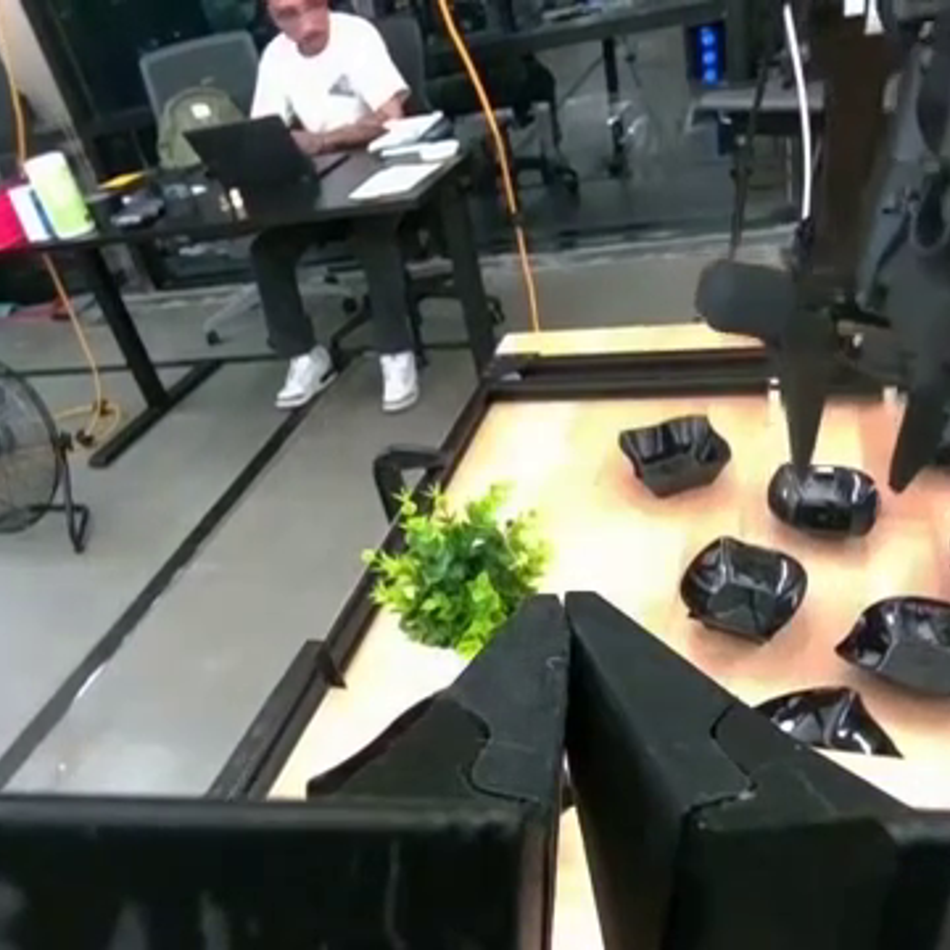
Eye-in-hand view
How far does the hand have to reach forward to get level with the plant at [460, 576]? Use cm. Answer in a sentence.
The plant at [460, 576] is 39.7 cm ahead.
On which side, left or right, of the fingers is the plant at [460, 576]? Answer in a sentence.
The answer is left.
